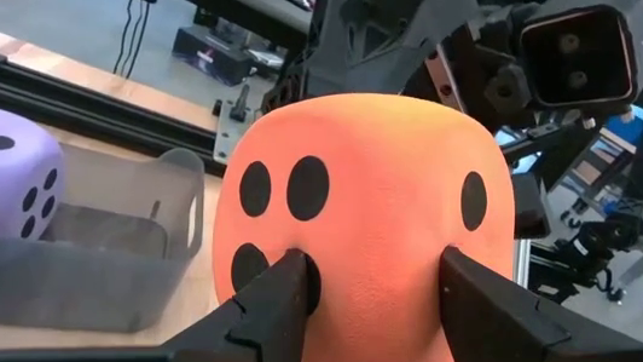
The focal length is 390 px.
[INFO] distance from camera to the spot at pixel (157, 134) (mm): 465
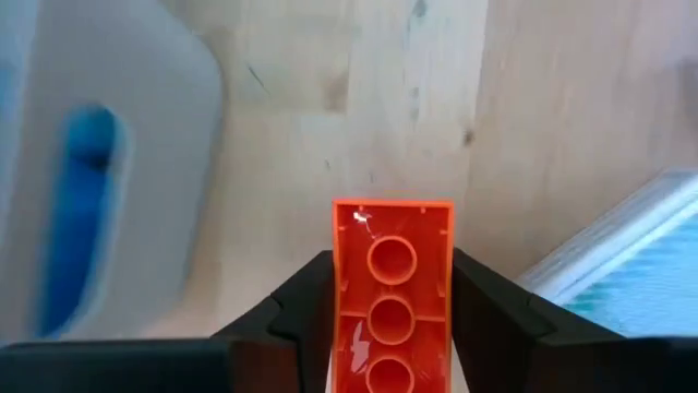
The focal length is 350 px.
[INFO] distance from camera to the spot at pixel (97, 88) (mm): 79
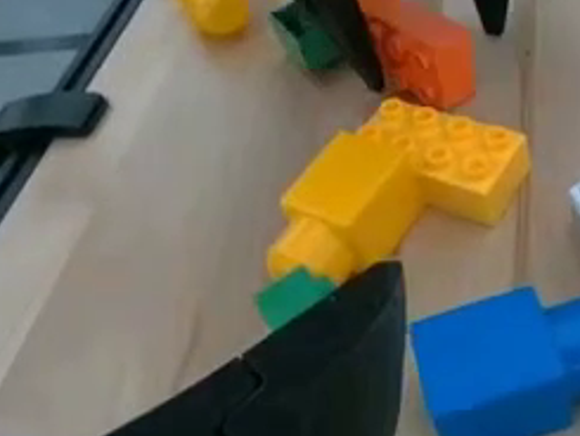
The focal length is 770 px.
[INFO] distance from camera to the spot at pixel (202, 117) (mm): 375
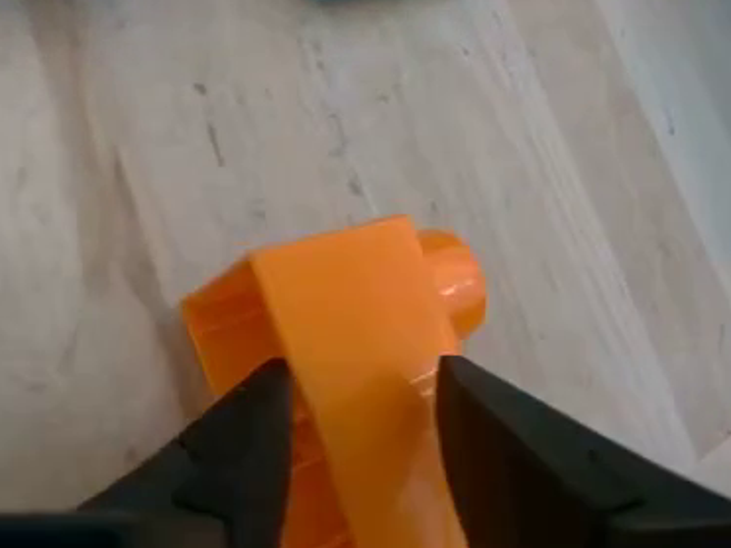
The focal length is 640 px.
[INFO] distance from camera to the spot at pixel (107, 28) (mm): 135
